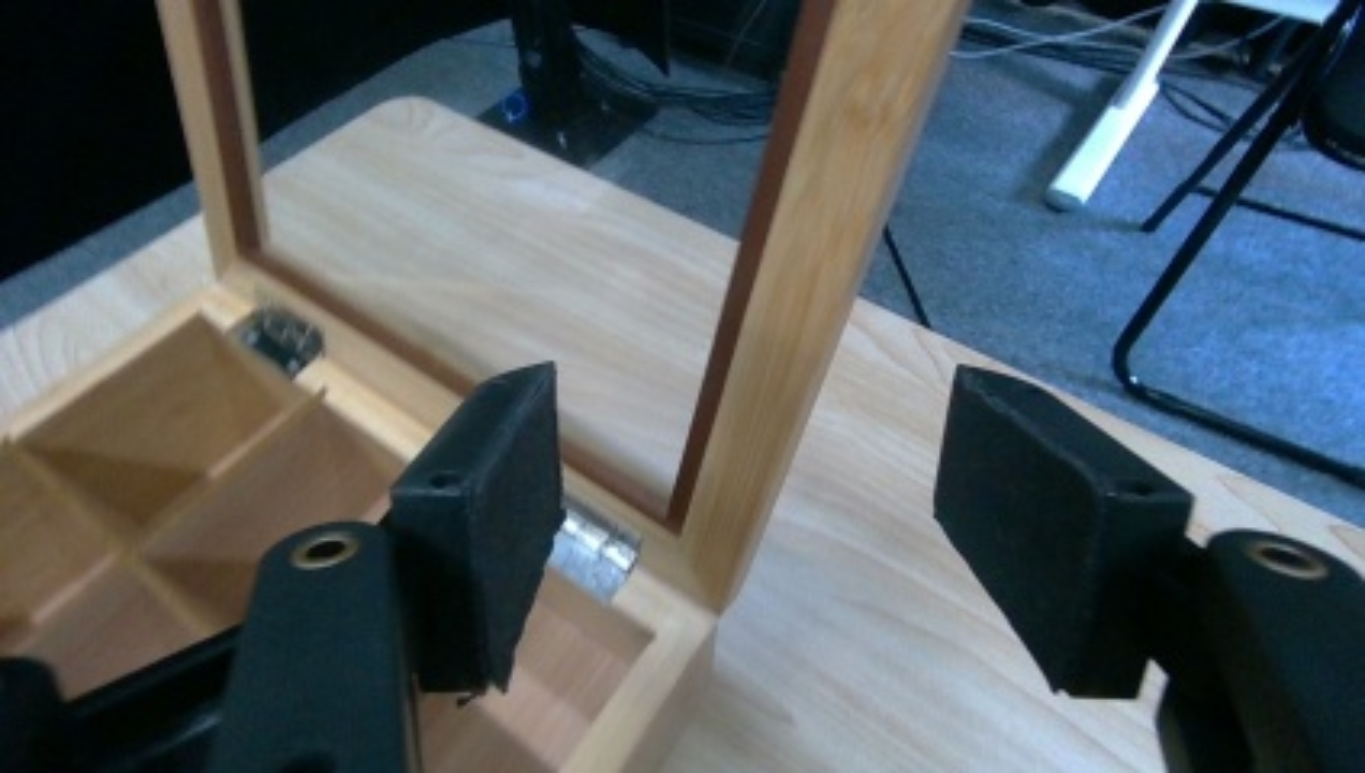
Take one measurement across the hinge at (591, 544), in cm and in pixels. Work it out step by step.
True size ≈ 1.8 cm
Opposite edges: (570, 577), (606, 523)
Size in the image = √((606 - 570)² + (577 - 523)²) = 65 px
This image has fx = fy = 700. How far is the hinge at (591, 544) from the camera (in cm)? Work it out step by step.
Distance = focal length · true size / size in the image = 700 · 1.8 / 65 = 19.4 cm
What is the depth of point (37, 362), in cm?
33.5
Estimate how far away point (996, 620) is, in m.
0.255
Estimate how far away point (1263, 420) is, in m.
1.009
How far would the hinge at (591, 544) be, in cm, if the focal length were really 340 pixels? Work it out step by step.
Distance = focal length · true size / size in the image = 340 · 1.8 / 65 = 9.4 cm
